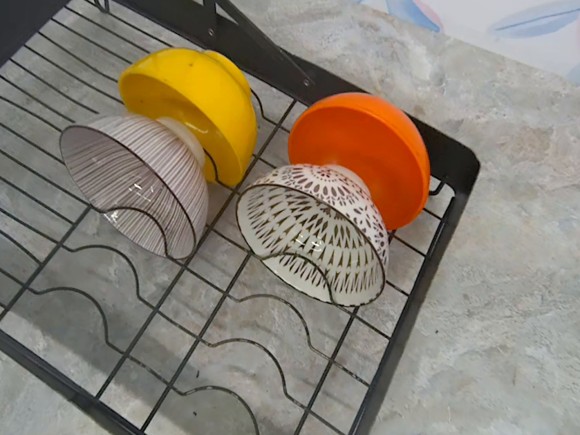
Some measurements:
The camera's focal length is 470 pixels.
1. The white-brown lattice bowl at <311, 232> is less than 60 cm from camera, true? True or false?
true
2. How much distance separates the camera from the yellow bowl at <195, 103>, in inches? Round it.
12 in
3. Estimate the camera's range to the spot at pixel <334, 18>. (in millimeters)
492 mm
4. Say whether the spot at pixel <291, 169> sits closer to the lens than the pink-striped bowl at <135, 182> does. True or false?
true
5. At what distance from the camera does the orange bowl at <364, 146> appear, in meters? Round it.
0.33 m
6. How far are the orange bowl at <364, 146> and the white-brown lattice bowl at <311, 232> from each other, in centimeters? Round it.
8 cm
